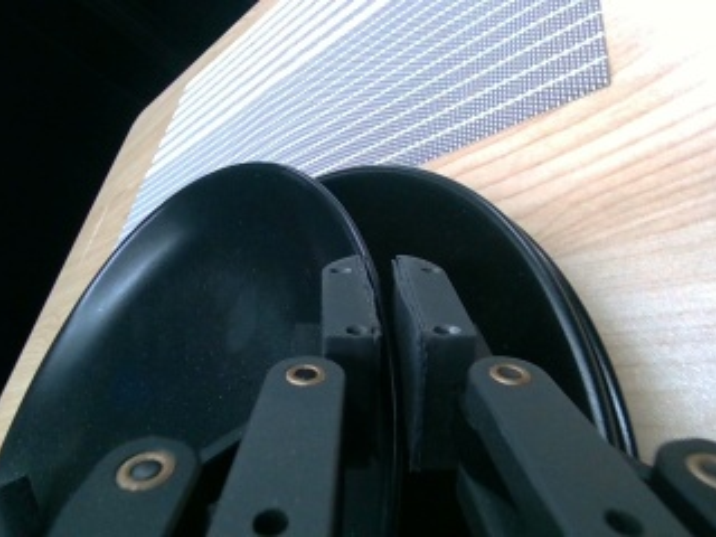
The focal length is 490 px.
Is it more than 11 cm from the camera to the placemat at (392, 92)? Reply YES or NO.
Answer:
YES.
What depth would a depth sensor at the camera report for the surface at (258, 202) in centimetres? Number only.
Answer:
17.9
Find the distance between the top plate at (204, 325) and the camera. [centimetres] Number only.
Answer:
18.0
